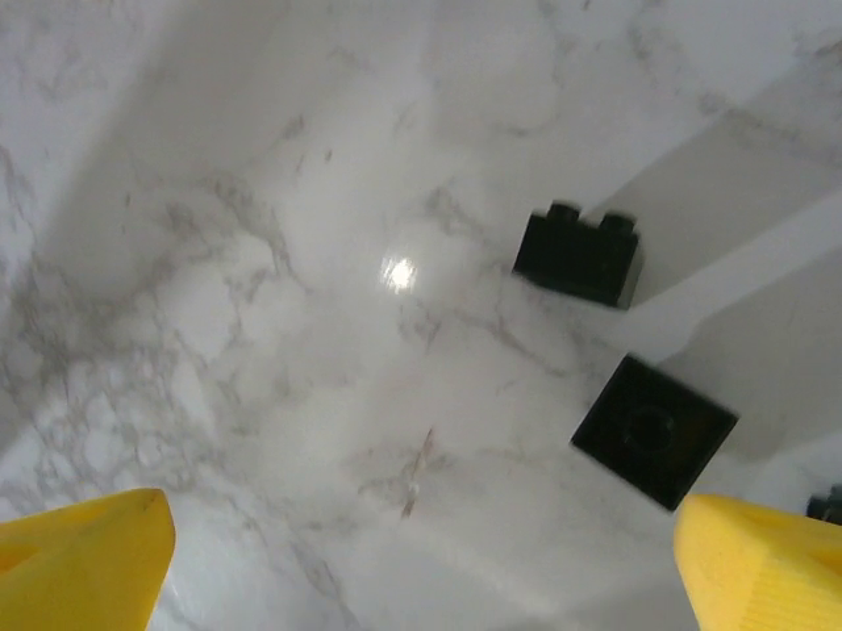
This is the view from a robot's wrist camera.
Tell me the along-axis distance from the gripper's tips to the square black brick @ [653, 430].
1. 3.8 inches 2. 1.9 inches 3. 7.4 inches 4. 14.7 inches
2. 1.9 inches
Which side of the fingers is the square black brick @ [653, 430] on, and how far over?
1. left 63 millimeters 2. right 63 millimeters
2. right 63 millimeters
